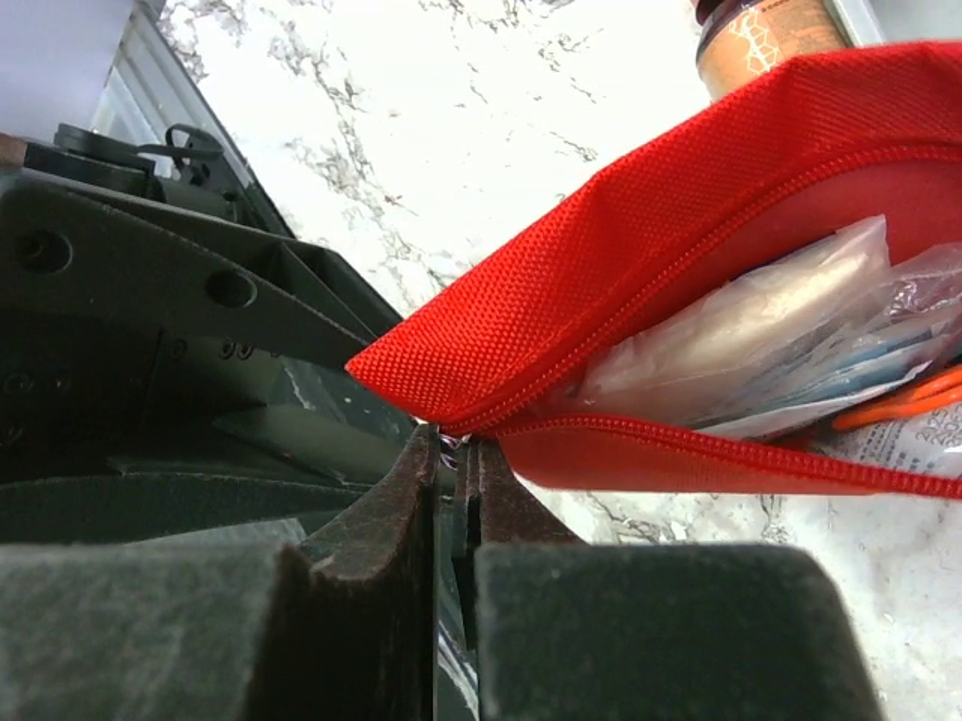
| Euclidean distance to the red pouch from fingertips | 4.0 inches |
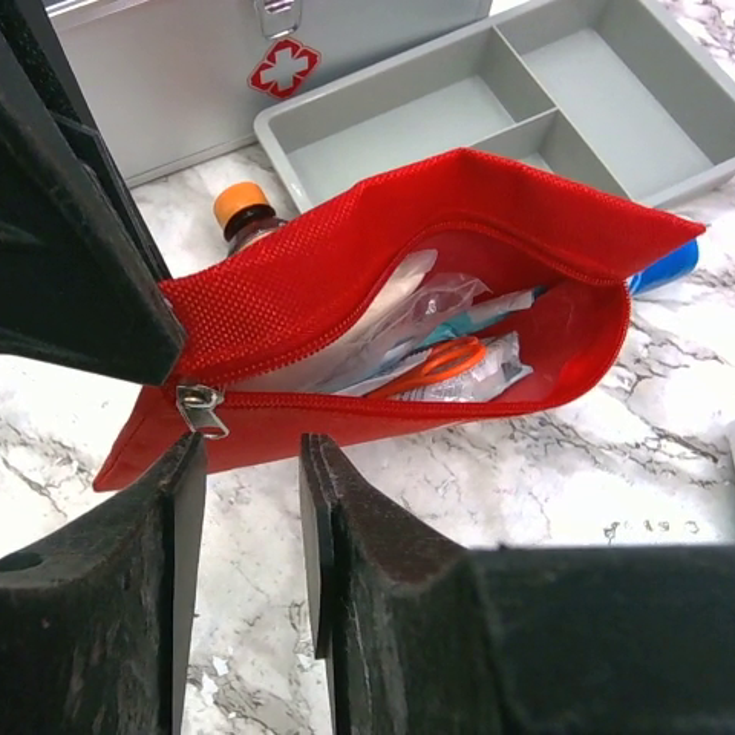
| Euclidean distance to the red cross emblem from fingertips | 9.6 inches |
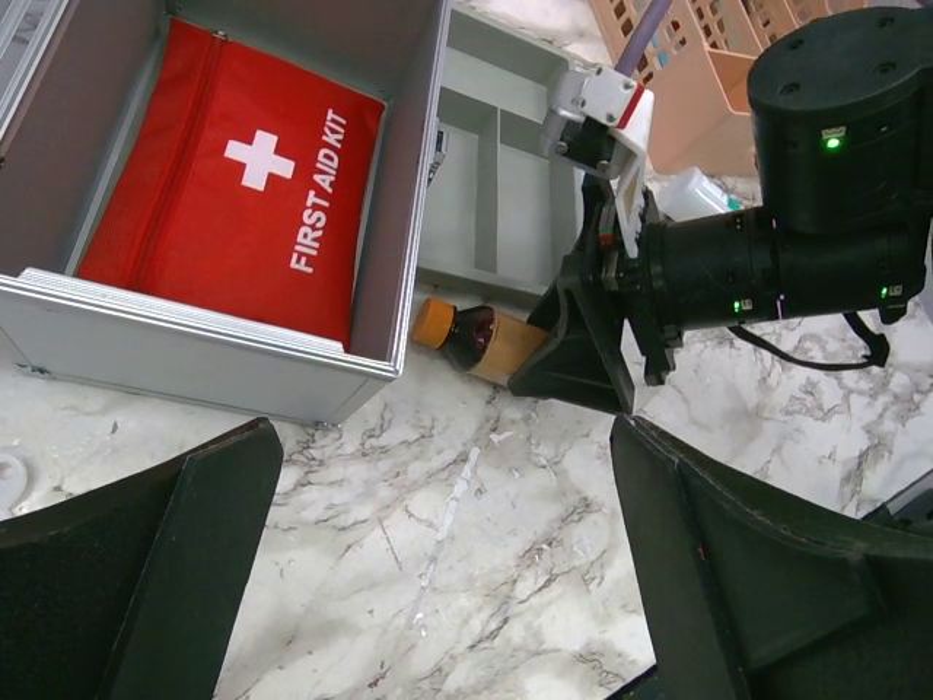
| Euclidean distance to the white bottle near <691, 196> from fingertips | 16.5 inches |
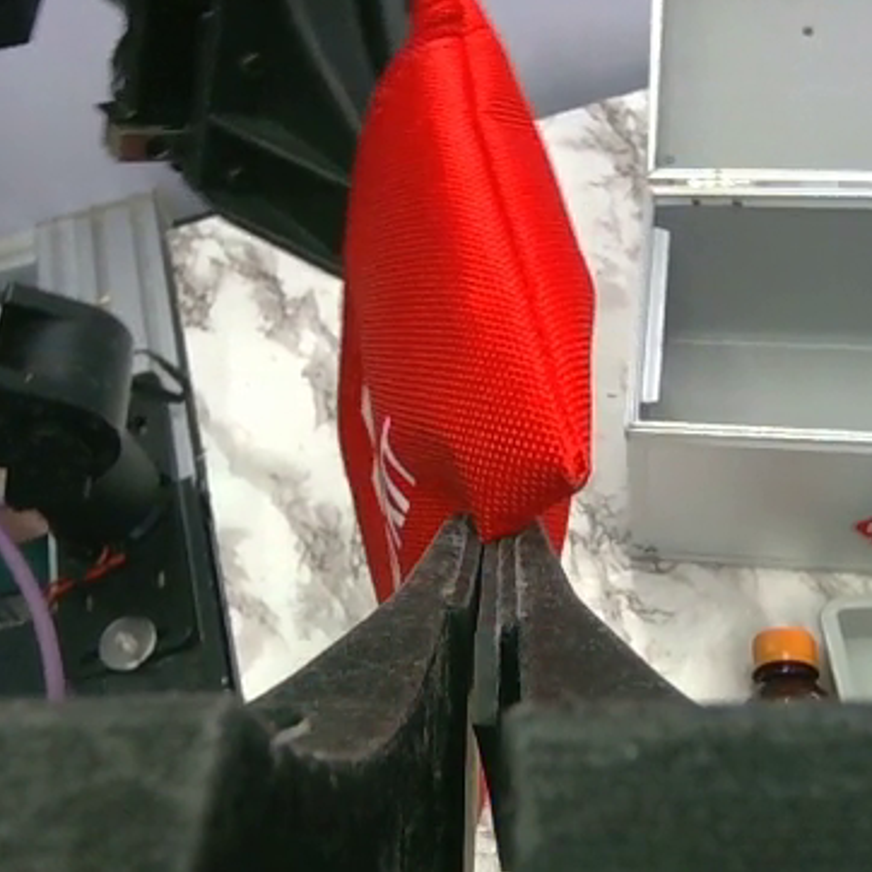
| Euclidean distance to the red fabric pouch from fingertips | 1.4 inches |
